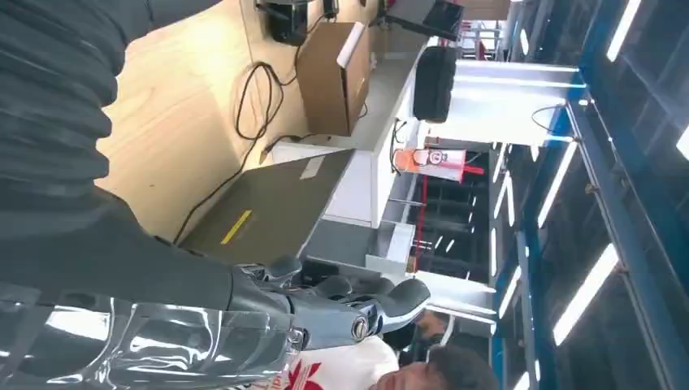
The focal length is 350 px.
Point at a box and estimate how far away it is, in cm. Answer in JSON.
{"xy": [333, 65], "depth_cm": 82.1}
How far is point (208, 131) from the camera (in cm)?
58.4
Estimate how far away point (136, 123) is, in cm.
44.6
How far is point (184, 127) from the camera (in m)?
0.53
